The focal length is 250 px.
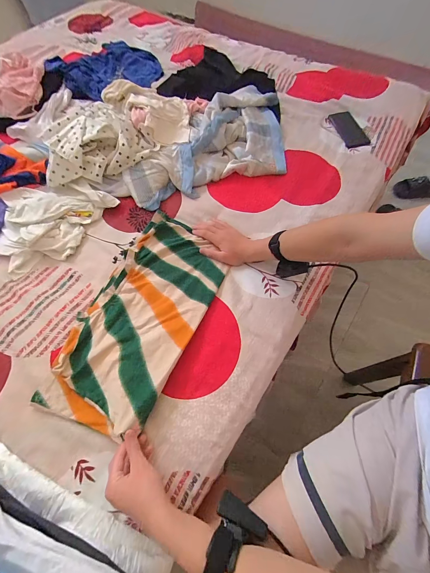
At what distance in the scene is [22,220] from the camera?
2.091 ft

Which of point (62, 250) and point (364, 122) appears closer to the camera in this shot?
point (62, 250)

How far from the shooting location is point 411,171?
1533 millimetres

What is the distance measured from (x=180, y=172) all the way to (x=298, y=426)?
967mm

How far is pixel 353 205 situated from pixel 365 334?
2.095ft

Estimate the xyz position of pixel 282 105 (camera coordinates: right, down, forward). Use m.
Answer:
(0.238, -0.637, 0.893)

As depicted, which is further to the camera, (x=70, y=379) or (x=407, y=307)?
(x=407, y=307)

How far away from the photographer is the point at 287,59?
1.005m

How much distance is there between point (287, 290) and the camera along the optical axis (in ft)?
1.925

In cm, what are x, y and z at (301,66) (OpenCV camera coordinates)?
(33.2, -84.8, 97.9)

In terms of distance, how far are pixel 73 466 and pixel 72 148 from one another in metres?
0.763

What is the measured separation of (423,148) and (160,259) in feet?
5.898

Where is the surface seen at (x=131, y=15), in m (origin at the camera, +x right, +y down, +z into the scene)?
(-0.412, -1.338, 1.255)

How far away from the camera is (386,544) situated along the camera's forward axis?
1.169 feet

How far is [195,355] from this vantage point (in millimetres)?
519

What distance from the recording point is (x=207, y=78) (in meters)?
0.944

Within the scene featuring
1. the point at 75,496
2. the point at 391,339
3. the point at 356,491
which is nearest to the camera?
the point at 356,491

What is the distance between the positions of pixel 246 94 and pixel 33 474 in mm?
1146

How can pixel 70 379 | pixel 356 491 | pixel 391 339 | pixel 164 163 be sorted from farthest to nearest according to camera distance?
pixel 391 339, pixel 164 163, pixel 70 379, pixel 356 491

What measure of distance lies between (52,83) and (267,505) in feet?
4.880

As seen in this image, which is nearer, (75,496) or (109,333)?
(75,496)

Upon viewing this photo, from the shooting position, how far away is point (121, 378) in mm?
479

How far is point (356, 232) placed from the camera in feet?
1.331
